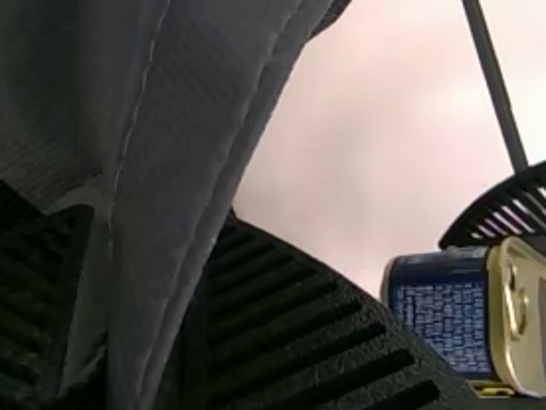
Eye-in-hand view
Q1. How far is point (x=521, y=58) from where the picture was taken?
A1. approximately 54.4 cm

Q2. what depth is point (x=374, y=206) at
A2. approximately 43.6 cm

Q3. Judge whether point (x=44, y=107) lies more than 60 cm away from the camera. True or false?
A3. false

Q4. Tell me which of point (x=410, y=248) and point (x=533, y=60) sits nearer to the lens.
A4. point (x=410, y=248)

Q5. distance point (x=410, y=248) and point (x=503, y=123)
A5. approximately 13.0 cm

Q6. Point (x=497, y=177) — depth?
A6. approximately 50.6 cm

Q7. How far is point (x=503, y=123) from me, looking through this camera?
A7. approximately 52.0 cm

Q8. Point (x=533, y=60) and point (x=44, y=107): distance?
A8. approximately 41.3 cm

